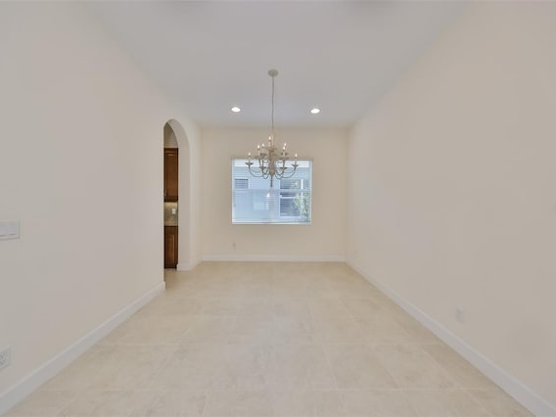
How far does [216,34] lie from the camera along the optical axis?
7.81 feet

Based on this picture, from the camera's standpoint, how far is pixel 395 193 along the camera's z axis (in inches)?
130

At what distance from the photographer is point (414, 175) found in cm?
286

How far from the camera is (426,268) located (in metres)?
2.62

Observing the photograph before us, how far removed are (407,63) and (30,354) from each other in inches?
171

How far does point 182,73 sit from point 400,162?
3009 millimetres

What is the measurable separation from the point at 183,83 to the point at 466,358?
4.31 meters

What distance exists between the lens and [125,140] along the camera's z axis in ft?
8.68

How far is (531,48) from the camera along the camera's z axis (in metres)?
1.59

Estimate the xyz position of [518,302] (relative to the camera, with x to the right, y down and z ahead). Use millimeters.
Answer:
(1614, 635, 1663)

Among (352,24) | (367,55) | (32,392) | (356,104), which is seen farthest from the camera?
(356,104)

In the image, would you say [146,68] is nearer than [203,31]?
No

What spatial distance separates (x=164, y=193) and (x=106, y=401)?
370cm

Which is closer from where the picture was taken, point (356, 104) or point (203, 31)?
point (203, 31)

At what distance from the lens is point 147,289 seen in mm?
3150

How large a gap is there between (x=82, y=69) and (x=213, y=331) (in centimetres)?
266

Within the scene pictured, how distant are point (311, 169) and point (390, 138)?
7.18 feet

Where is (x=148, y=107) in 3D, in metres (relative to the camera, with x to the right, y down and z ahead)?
(-1.66, -1.29, 3.10)

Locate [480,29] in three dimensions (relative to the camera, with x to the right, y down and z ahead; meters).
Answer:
(1.60, -1.41, 1.95)

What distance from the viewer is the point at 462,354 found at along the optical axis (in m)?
2.10

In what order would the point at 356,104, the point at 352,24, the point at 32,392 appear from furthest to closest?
the point at 356,104, the point at 352,24, the point at 32,392

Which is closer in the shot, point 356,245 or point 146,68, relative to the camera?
point 146,68

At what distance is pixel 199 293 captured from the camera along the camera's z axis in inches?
140
